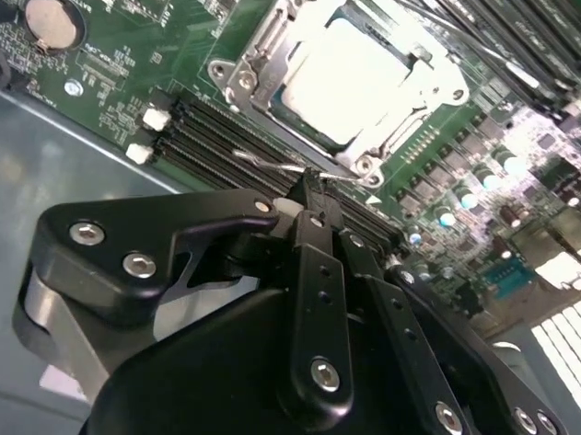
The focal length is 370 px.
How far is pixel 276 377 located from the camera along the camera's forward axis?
0.065 metres

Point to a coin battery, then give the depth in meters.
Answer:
(53,17), 0.147 meters

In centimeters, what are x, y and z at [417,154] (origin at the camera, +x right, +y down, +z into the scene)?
(6.4, -3.2, 18.3)

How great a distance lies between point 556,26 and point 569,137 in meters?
0.056

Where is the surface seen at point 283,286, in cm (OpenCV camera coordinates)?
(-0.2, 1.7, 9.3)

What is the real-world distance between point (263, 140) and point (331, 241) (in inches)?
3.27

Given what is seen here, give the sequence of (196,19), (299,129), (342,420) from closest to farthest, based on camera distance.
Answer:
(342,420) < (196,19) < (299,129)

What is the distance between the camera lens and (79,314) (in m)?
0.067

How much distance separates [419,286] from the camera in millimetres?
117

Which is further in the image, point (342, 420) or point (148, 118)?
point (148, 118)

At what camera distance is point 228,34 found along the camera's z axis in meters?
0.154

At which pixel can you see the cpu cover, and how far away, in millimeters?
(400, 126), 170 millimeters

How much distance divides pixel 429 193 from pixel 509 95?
57mm

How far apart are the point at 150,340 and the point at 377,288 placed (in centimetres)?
5.7

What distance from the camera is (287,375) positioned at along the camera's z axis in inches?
2.40

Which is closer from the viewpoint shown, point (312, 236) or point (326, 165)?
point (312, 236)

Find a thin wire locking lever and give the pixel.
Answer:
[267,165]

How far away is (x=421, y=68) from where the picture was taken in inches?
6.06

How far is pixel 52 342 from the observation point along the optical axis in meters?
0.075

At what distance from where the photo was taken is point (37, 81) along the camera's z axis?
16.7 centimetres
